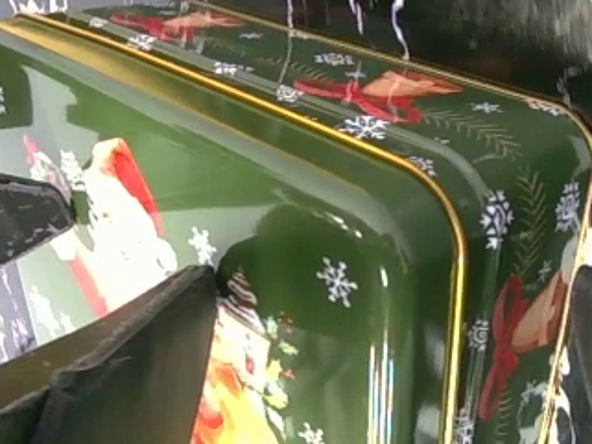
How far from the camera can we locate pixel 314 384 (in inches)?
5.49

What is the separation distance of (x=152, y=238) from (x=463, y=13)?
9.1cm

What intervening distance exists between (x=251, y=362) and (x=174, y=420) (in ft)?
0.106

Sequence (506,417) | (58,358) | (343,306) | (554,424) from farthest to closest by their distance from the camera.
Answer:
(554,424), (506,417), (343,306), (58,358)

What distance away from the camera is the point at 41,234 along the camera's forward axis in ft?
0.638

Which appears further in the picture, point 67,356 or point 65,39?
point 65,39

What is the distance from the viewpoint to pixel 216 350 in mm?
166

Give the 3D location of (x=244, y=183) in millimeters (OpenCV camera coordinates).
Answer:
(-9, -7, 137)

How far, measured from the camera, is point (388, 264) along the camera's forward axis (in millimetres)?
114

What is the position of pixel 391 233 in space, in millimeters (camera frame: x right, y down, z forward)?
(15, 2, 113)

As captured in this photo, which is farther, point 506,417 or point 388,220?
point 506,417

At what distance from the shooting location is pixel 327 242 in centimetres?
12.3

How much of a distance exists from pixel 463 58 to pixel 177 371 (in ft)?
0.330

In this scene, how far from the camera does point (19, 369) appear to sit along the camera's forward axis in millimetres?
98

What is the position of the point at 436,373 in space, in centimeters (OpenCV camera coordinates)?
(2.4, 2.6, 12.2)

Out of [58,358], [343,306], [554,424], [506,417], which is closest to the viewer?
[58,358]

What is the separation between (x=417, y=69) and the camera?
175 millimetres

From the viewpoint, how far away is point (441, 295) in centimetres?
11.6

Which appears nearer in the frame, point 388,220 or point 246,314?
point 388,220

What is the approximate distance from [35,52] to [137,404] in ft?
0.374

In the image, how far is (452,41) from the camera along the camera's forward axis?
0.571 ft

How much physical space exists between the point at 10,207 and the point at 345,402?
0.102 m
